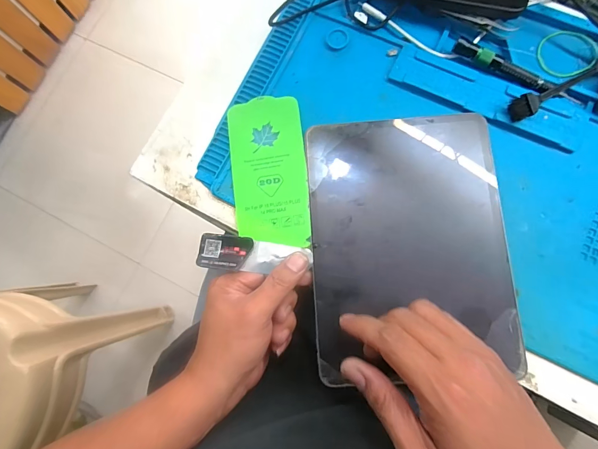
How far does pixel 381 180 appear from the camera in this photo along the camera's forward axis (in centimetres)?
33.4

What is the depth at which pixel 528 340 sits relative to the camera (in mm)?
307

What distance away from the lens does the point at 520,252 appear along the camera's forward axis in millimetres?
319

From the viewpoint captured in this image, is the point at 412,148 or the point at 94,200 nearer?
the point at 412,148

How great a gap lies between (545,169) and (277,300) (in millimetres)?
283

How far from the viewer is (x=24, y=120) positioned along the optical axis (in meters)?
1.209

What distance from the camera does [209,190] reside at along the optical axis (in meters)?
0.349

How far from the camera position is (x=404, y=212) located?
32.6 cm

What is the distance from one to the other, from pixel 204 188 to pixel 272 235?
88mm

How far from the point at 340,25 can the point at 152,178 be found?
25.7cm

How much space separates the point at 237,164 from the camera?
0.350 metres

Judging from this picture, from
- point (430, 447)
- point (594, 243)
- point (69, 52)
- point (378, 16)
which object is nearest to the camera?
point (430, 447)

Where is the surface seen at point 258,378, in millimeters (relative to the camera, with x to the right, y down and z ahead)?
(-38, 143, 322)

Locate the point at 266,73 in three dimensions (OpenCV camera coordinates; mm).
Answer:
(-35, -161, 369)

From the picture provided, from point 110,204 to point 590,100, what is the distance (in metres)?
1.189

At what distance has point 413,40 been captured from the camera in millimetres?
364

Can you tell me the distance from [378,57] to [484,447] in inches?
13.45

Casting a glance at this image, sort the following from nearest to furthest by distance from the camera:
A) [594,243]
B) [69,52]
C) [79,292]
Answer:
[594,243]
[79,292]
[69,52]

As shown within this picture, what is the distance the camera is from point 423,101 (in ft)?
1.158

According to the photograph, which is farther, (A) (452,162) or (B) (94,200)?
(B) (94,200)

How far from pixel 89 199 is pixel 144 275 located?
1.080 feet

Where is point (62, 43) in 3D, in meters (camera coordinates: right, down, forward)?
(-0.855, -0.655, 1.239)

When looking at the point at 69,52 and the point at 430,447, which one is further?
the point at 69,52
